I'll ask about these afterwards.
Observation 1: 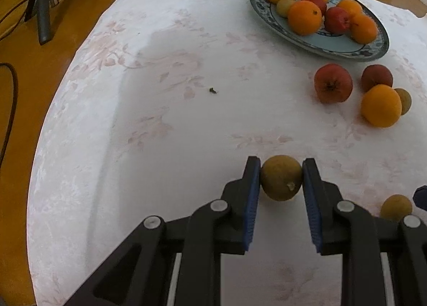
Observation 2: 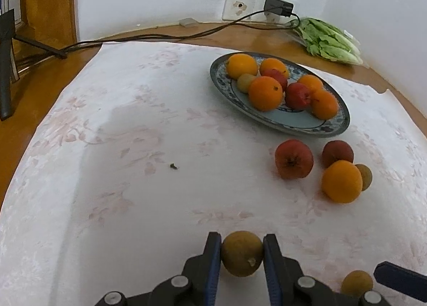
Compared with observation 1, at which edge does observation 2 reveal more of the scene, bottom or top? Top.
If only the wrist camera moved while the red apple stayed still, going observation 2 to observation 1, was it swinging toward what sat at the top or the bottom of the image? The bottom.
